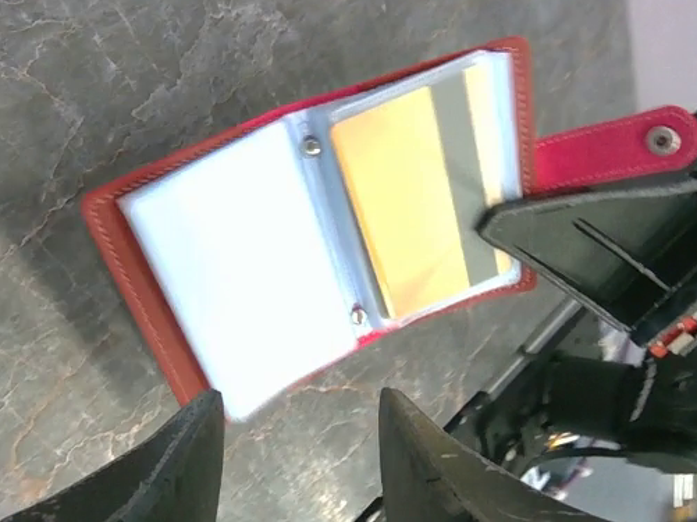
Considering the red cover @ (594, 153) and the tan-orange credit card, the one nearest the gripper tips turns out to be the tan-orange credit card.
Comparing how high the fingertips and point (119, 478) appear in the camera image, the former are higher.
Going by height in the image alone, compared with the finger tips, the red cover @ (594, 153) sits higher.
